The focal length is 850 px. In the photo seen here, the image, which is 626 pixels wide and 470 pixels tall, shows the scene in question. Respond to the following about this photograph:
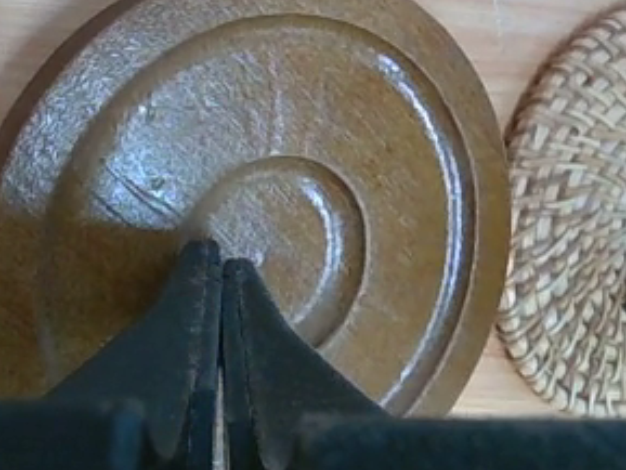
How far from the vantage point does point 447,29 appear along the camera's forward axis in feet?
0.571

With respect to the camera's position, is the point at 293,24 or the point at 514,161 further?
the point at 514,161

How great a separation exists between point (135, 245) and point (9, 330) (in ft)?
0.079

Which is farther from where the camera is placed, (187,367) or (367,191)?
(367,191)

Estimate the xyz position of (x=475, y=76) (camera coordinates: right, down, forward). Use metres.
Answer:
(0.032, -0.031, 0.169)

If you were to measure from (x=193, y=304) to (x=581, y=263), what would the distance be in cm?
12.2

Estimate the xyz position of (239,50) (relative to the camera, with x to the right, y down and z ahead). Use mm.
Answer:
(-12, -31, 140)

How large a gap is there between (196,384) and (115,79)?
0.062 m

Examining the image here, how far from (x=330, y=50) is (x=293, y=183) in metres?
0.024

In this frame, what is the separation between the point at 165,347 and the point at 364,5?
0.265 feet

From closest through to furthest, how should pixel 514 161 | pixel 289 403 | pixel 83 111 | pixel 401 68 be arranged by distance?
pixel 289 403 → pixel 83 111 → pixel 401 68 → pixel 514 161

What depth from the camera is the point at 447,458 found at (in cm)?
3.5

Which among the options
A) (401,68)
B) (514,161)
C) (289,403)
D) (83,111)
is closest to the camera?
(289,403)

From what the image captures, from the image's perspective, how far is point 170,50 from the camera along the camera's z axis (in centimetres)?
13.4

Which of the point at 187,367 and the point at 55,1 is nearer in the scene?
the point at 187,367

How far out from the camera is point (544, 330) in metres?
0.205

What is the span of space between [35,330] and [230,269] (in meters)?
0.033

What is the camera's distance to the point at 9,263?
0.129 meters

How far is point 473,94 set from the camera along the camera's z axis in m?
0.169

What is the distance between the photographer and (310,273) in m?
0.159

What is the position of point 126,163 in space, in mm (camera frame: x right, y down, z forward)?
(-30, -12, 135)

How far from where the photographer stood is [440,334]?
17.8cm

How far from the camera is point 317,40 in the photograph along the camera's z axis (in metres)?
0.147
